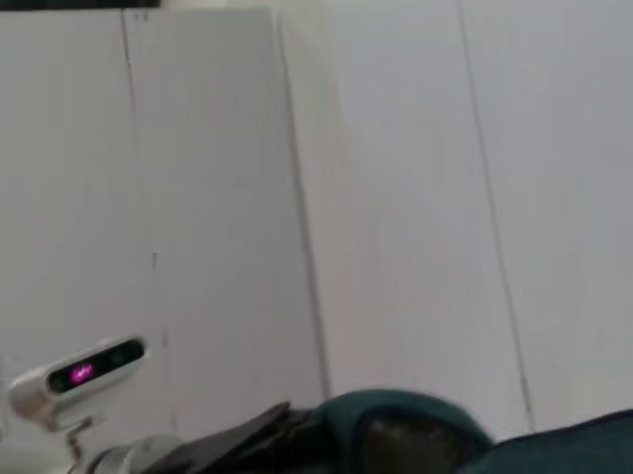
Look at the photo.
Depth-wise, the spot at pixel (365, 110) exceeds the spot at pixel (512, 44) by 37cm.
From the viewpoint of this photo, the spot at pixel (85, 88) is 146cm away.
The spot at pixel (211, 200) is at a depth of 150cm.
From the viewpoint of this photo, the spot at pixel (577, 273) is 61cm away.
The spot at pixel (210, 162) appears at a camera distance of 151cm.
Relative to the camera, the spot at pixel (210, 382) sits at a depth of 148cm.
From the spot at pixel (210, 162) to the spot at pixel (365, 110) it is 60cm.
